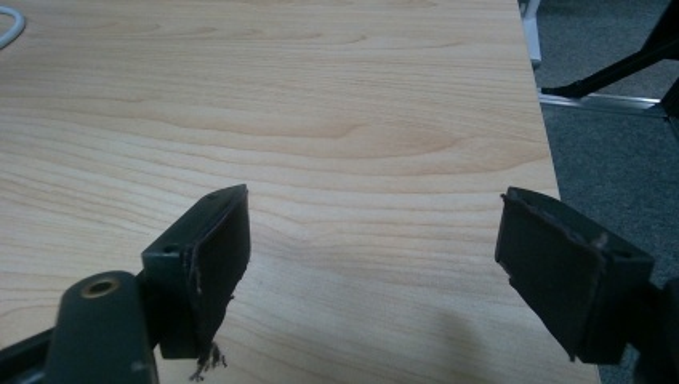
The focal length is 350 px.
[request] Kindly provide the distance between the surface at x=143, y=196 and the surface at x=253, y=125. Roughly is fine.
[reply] 0.07 metres
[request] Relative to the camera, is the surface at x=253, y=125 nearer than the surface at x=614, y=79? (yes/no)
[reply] yes
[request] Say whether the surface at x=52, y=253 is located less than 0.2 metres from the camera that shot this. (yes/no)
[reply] yes
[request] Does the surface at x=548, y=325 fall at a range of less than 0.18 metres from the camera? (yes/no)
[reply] yes
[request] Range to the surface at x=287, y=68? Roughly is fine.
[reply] 0.23 metres
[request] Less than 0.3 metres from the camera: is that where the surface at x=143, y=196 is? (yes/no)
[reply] yes
